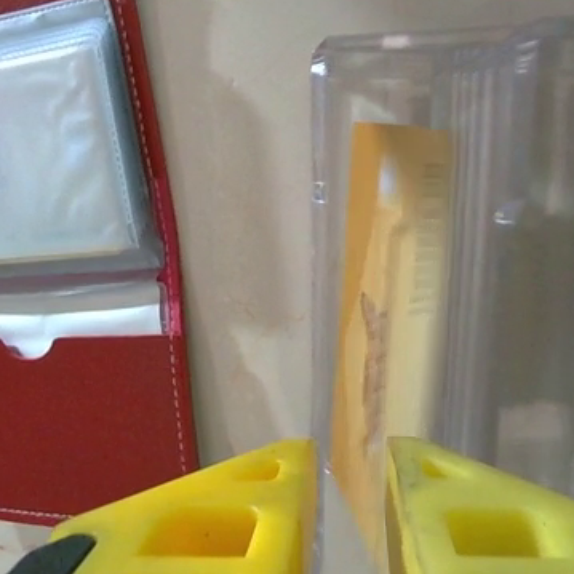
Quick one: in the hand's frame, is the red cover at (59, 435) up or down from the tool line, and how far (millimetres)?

60 millimetres down

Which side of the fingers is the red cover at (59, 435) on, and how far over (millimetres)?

85 millimetres left

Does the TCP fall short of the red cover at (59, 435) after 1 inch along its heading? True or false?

true

